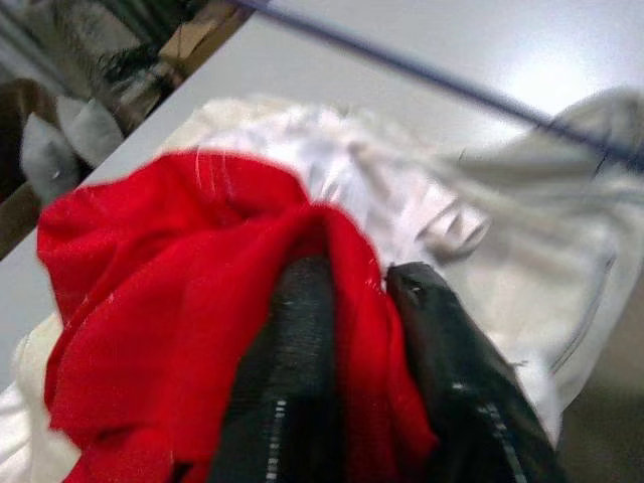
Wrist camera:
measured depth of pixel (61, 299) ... 8 inches
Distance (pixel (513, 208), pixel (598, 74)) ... 6 inches
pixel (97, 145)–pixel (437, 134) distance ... 46 inches
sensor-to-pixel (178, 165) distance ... 9 inches
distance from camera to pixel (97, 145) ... 48 inches
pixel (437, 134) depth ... 14 inches
